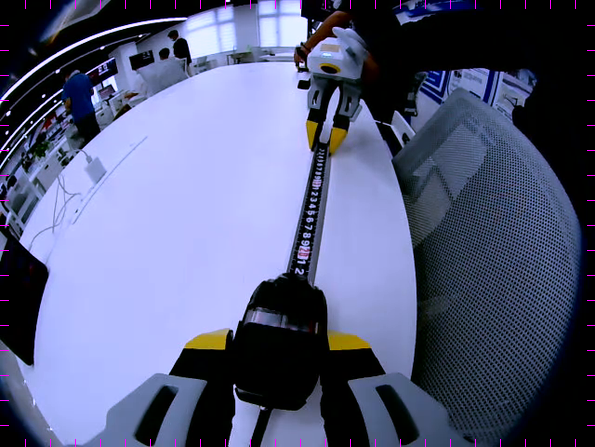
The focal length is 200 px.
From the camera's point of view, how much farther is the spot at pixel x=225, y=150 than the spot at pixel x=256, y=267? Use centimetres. 11.8cm.
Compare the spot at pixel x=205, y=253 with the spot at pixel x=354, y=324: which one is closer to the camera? The spot at pixel x=354, y=324.
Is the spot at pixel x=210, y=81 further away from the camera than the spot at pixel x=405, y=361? Yep.
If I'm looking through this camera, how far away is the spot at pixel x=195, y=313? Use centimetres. 15.9cm.
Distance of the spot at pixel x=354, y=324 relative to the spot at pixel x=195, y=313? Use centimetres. 14.4cm.
